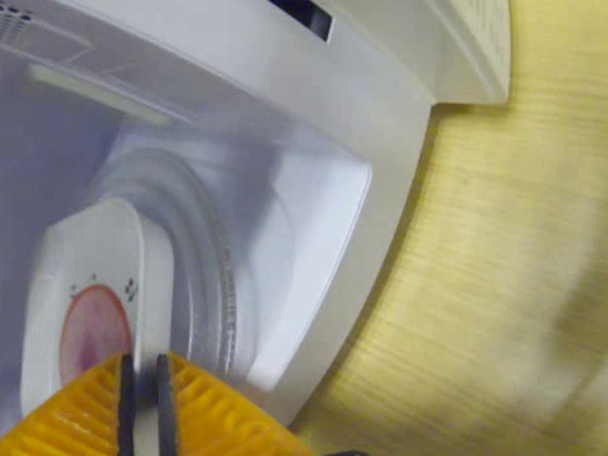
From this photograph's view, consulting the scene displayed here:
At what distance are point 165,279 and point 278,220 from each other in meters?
0.048

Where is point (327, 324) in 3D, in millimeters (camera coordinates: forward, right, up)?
(139, 10, -37)

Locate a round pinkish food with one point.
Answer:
[93,332]

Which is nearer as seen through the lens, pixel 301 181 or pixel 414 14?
pixel 414 14

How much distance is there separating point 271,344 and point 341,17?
0.387 ft

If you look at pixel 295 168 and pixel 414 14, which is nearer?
pixel 414 14

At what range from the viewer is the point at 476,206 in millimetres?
148

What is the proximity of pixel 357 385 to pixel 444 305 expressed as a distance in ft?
0.157

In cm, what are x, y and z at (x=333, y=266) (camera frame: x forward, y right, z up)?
(13.2, 1.0, -1.4)

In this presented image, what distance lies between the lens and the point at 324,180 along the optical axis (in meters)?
0.140

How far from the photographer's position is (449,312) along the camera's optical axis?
144mm

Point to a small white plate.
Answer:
(94, 278)

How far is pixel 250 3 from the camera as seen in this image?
8.1 centimetres

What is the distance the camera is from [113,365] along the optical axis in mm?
119

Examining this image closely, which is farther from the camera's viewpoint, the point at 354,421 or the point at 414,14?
the point at 354,421

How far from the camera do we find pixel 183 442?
87 mm

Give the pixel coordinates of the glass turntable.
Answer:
[203, 226]

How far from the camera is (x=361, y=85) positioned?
11.6 centimetres

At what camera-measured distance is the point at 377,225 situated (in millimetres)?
140

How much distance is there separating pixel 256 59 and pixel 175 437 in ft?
0.343
